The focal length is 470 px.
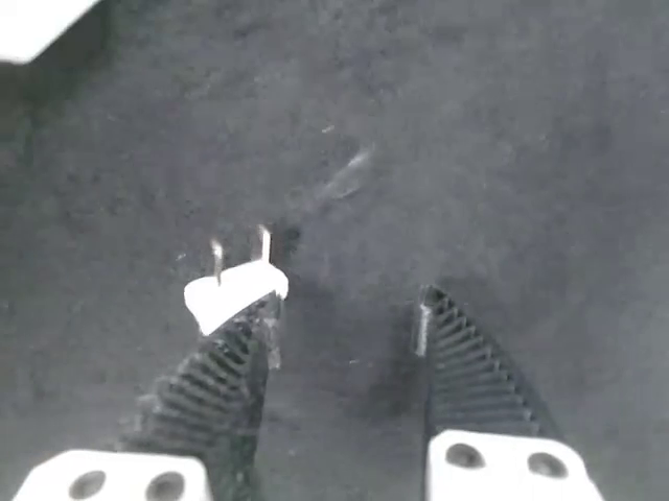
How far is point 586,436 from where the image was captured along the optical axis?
0.500 ft

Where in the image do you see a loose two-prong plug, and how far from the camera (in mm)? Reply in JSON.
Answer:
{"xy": [235, 291], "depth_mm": 129}

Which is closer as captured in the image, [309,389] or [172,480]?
[172,480]

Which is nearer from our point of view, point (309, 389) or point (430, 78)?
point (430, 78)

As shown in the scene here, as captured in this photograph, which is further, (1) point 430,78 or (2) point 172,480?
(1) point 430,78

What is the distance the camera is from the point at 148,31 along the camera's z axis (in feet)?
0.365

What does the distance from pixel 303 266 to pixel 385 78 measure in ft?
0.174

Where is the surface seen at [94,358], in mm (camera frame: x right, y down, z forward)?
(-64, 32, 131)

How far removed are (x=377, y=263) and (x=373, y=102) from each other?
43mm

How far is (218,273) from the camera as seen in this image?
12.8 cm

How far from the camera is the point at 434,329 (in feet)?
0.363

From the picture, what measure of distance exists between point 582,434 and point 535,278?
0.190ft

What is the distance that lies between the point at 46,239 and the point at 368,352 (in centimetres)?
9.1

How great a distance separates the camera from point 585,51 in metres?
0.121

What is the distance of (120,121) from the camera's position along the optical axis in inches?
4.56

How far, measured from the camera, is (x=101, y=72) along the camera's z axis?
0.370 feet

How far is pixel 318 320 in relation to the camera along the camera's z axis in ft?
0.440

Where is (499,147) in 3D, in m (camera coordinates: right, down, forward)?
(0.045, -0.025, 0.126)
